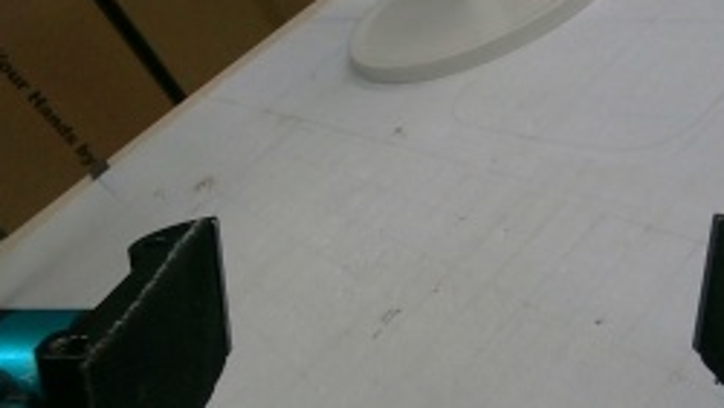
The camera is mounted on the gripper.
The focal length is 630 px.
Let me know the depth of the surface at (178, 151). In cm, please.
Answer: 52.8
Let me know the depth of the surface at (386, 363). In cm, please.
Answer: 23.1
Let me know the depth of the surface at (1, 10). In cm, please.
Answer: 177.7
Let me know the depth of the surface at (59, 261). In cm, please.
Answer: 47.1
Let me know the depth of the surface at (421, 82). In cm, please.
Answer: 40.2
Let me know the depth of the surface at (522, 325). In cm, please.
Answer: 21.3
